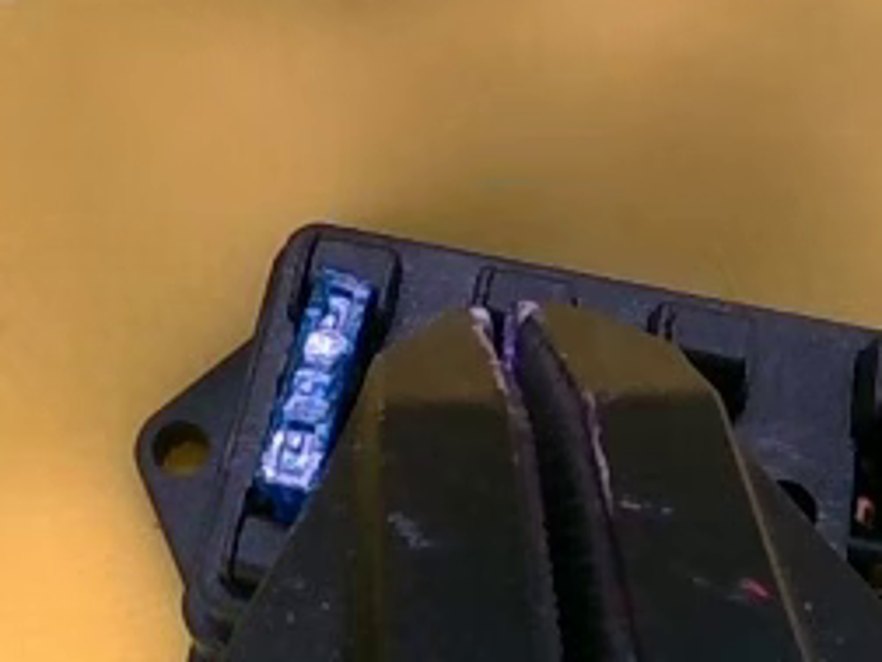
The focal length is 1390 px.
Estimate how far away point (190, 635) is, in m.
0.127
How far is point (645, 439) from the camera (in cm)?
7.3
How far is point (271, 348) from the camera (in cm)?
12.5
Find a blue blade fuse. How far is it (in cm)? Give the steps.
Position in the image: (327, 355)
Edges: (279, 517), (349, 274)
Size in pixels = √((349 − 279)² + (517 − 274)²) = 253 px
Real size ≈ 2.2 cm
Depth = focal length × real size ÷ size in pixels = 1390 × 2.2 ÷ 253 = 12.1 cm
